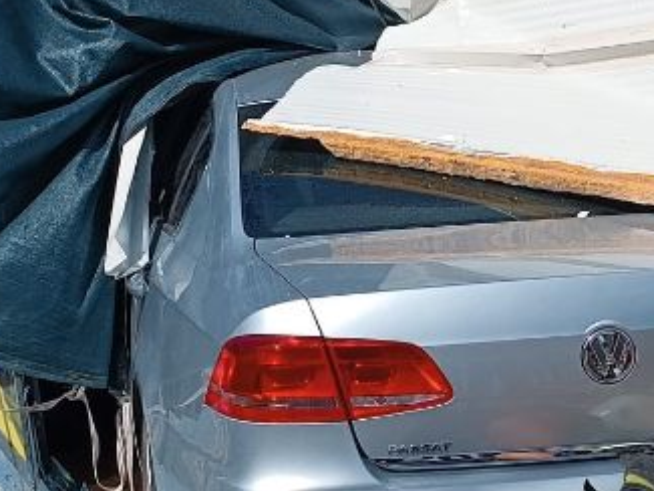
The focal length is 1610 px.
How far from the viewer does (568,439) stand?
134 inches

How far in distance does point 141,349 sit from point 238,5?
1.18m

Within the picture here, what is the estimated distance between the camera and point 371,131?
3953 millimetres

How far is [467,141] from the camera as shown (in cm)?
390

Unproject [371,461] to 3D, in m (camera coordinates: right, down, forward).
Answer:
(0.09, 0.45, 3.41)

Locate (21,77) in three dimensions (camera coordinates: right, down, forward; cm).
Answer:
(-89, -49, 466)

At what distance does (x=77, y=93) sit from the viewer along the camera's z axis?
182 inches

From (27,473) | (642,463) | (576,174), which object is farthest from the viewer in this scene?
(27,473)

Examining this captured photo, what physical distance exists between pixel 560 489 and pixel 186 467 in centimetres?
88

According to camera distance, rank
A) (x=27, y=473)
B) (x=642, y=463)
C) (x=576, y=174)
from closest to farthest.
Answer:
(x=642, y=463) < (x=576, y=174) < (x=27, y=473)

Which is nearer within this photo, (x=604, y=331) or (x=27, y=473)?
(x=604, y=331)

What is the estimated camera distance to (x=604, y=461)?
3.43 metres

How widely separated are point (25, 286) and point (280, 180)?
0.91m

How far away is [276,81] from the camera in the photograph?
4.48 meters

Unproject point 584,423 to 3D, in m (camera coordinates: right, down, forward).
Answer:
(0.54, 0.37, 3.41)

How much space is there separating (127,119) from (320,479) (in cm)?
157

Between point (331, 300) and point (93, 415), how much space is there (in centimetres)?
199

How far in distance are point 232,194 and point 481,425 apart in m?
0.96

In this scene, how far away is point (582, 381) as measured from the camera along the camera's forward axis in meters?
3.39

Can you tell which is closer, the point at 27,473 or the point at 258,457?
the point at 258,457

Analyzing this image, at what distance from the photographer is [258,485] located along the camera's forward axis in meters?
3.42

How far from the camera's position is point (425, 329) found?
11.0 feet

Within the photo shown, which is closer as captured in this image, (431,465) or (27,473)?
(431,465)
